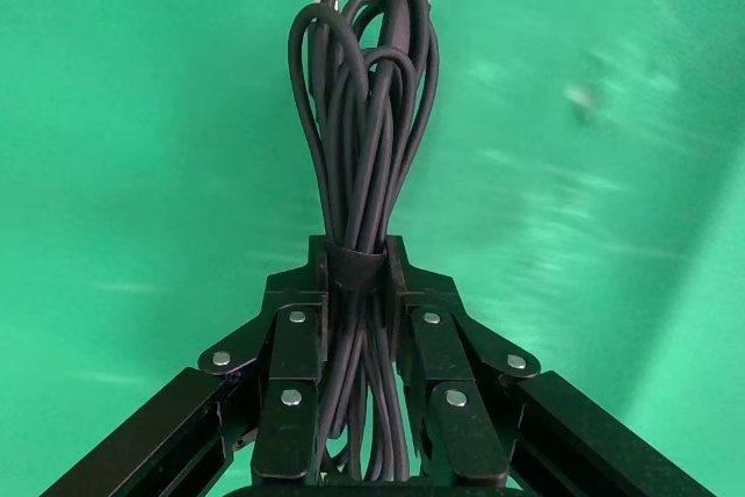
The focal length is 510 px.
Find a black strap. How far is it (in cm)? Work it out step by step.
Position in the image: (353, 266)
Edges: (327, 263), (380, 274)
Size in pixels = √((380 − 327)² + (274 − 263)²) = 54 px
True size ≈ 1.6 cm
Depth = focal length × true size / size in pixels = 510 × 1.6 / 54 = 15.1 cm
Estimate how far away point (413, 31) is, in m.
0.139
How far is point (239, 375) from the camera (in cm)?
10.6
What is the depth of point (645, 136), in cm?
18.2
